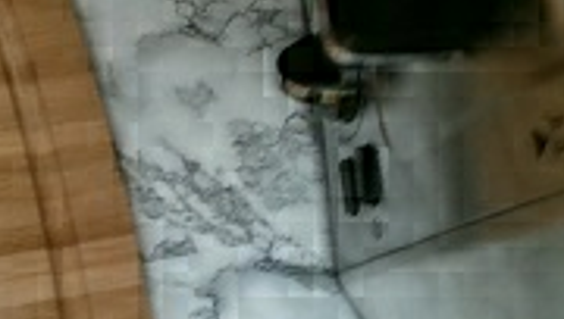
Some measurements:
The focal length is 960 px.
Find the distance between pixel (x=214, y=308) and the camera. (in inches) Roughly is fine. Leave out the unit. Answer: 12
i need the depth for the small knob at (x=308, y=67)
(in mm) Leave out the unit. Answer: 259
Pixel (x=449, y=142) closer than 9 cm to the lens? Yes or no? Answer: no
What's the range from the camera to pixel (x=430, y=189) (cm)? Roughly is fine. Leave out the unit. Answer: 22
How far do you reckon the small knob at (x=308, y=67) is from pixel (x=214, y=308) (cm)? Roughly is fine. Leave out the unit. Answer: 9
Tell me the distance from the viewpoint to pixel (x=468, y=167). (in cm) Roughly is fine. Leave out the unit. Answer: 21
